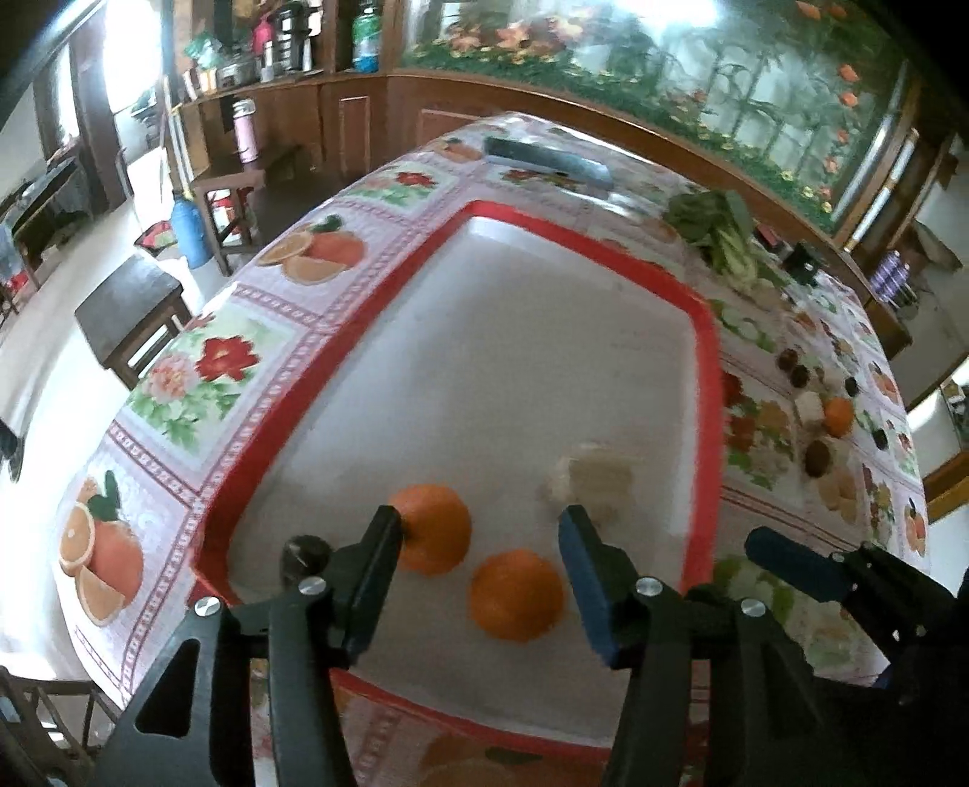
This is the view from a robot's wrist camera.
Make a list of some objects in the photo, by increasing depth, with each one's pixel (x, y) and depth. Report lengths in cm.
- orange fruit: [518, 595]; 12.0 cm
- orange fruit: [436, 523]; 13.0 cm
- beige round food: [300, 269]; 21.7 cm
- white tray with red rim: [509, 341]; 21.8 cm
- beige round food: [292, 244]; 22.8 cm
- orange fruit: [344, 248]; 23.4 cm
- dark round fruit: [787, 359]; 25.2 cm
- dark wooden stool: [275, 206]; 74.8 cm
- blue bottle: [187, 240]; 107.2 cm

